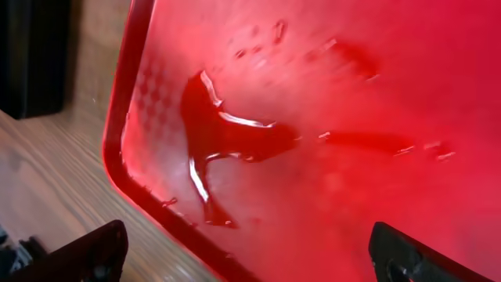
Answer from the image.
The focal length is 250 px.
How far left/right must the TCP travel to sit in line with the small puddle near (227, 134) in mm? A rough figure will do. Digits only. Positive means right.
-19
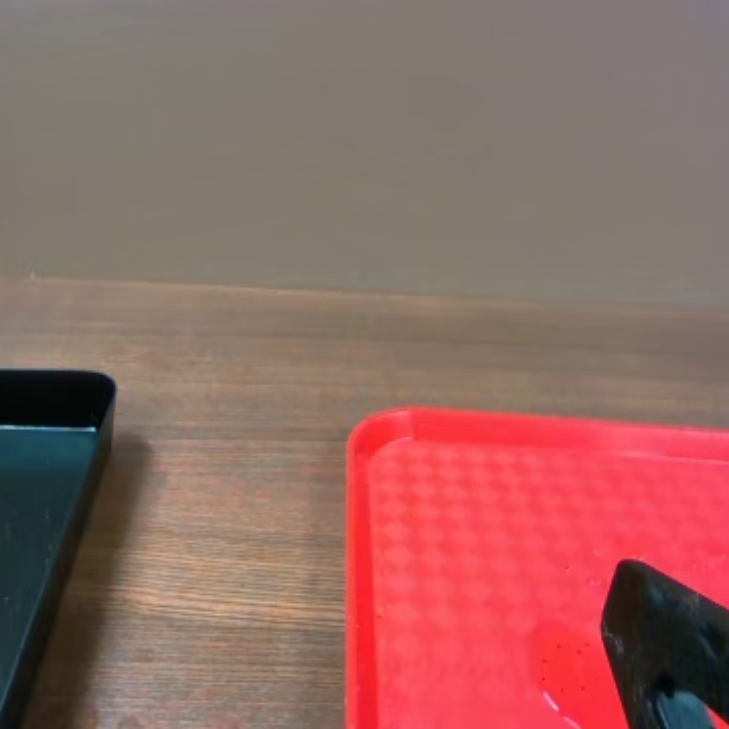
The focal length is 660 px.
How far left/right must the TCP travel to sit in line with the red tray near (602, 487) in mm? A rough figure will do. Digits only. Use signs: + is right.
+187
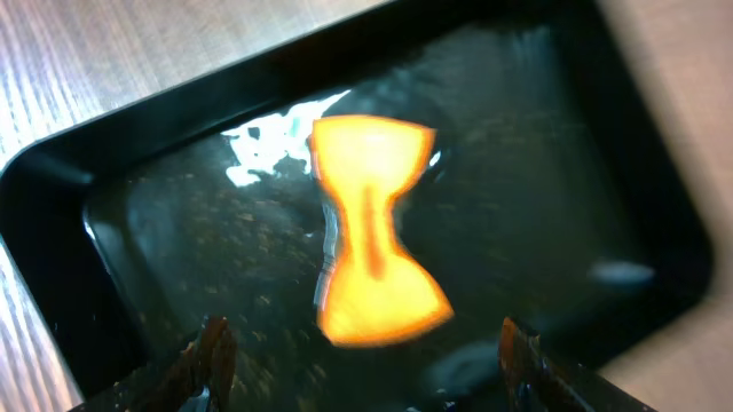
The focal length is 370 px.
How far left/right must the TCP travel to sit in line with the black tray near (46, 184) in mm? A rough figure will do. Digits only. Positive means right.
-130
